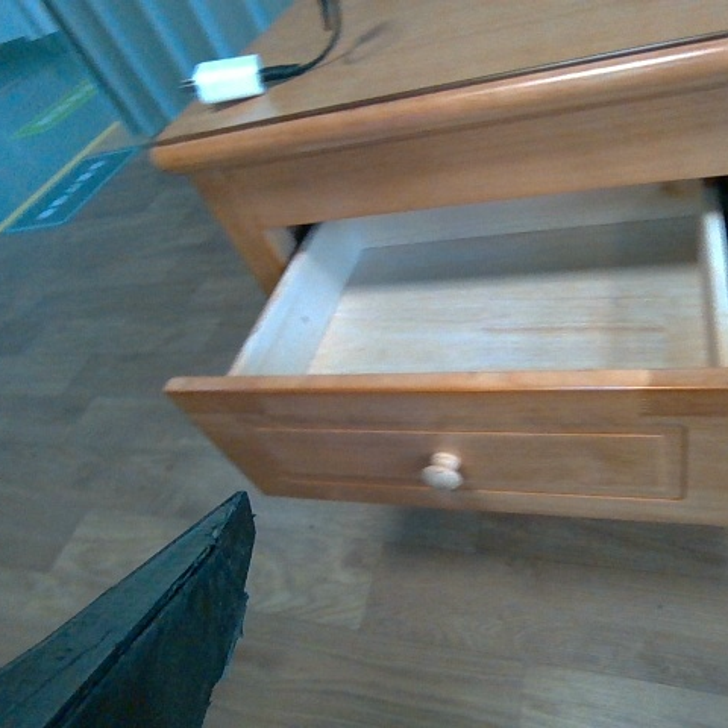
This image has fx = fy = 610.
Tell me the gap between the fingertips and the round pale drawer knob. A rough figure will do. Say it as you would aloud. Twenty-eight centimetres.
